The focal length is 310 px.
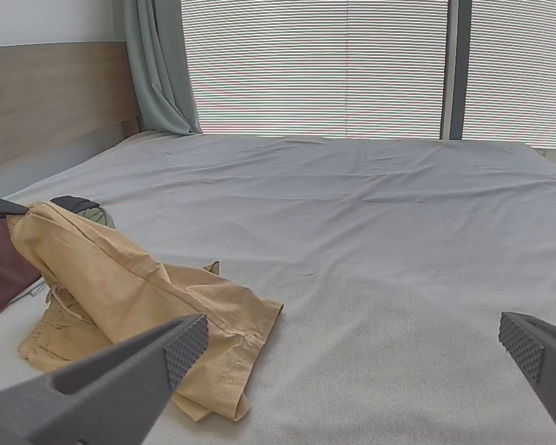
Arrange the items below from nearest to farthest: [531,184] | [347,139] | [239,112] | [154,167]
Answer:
[531,184]
[154,167]
[347,139]
[239,112]

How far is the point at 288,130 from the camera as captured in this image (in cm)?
155.9

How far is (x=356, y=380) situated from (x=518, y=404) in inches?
7.81

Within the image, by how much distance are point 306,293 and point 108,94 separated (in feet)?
4.621

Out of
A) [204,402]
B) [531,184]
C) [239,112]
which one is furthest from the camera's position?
[239,112]

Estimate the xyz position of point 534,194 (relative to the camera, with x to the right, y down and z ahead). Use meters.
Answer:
(0.740, -0.052, 0.723)

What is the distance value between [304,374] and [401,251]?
31.7cm

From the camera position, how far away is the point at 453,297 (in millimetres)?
458

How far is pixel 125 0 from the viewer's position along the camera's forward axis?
4.037ft

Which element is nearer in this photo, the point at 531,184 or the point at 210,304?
the point at 210,304

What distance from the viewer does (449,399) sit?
1.046 feet

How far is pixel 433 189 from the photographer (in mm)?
822

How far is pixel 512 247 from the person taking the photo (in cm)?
53.9

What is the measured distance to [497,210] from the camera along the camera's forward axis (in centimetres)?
67.5

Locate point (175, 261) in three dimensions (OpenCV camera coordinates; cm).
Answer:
(-20.3, 7.9, 63.3)

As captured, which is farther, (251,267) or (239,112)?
(239,112)

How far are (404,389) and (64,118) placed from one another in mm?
1467

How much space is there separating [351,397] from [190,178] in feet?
2.734

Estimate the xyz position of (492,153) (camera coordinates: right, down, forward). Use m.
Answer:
(0.869, -0.256, 1.065)

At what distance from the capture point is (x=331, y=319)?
1.539 ft

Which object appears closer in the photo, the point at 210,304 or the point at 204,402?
the point at 204,402

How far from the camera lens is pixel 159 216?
0.802 m

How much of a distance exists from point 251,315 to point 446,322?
28.2cm
